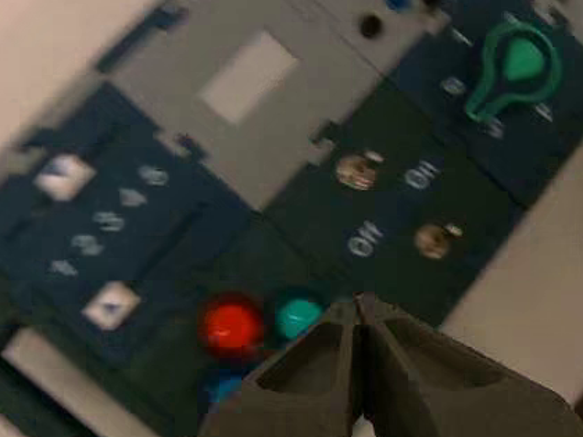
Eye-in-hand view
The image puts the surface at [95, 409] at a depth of 349 mm.
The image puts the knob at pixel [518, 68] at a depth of 302 mm.
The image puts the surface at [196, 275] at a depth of 286 mm.
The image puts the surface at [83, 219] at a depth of 281 mm.
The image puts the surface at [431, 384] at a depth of 89 mm.
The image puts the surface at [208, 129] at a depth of 296 mm.
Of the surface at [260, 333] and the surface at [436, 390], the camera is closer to the surface at [436, 390].
